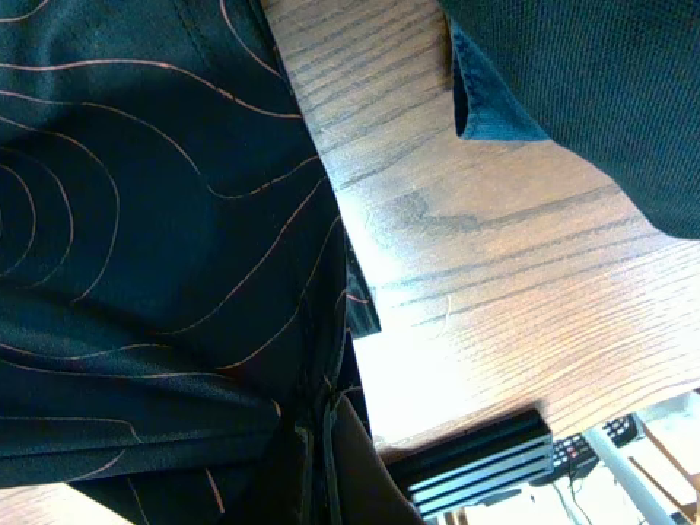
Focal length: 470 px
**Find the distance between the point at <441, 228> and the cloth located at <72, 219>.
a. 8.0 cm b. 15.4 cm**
b. 15.4 cm

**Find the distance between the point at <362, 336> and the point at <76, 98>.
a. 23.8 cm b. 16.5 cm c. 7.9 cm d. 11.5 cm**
b. 16.5 cm

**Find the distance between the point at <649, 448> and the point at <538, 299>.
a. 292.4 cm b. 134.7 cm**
a. 292.4 cm

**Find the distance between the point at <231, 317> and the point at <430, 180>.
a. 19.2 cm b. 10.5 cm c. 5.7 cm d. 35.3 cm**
b. 10.5 cm

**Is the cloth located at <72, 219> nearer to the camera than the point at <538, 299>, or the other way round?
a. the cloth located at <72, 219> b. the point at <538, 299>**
a. the cloth located at <72, 219>

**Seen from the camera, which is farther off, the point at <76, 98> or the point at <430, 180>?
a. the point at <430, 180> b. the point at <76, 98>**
a. the point at <430, 180>

